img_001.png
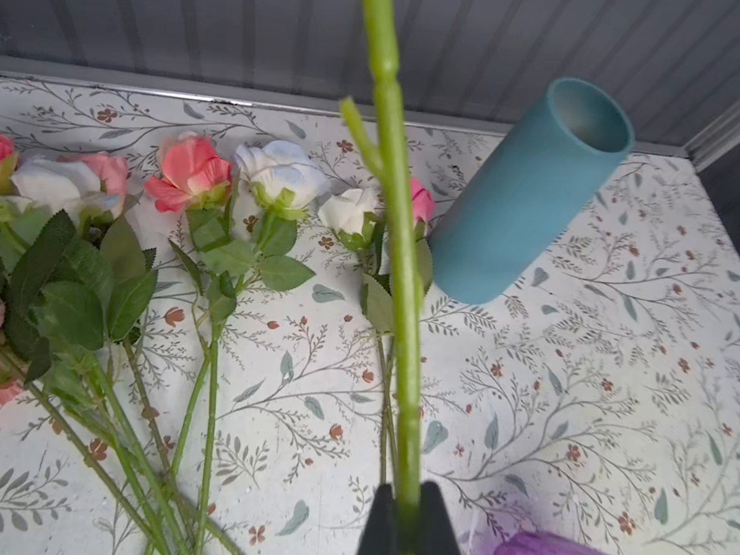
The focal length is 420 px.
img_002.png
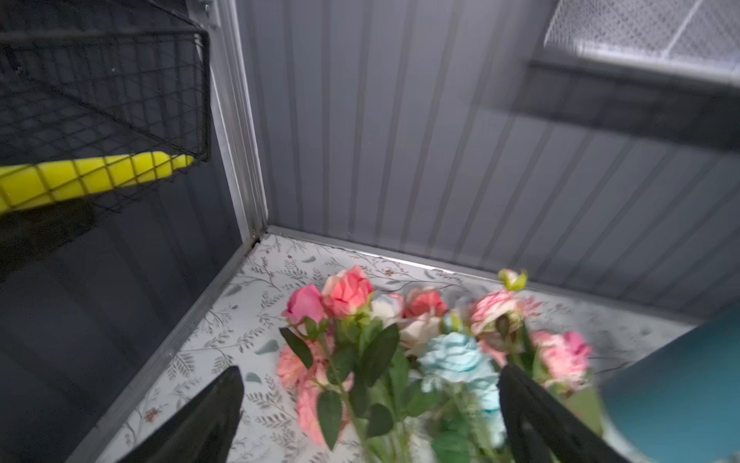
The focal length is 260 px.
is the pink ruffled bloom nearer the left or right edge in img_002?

right

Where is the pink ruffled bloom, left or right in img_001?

left

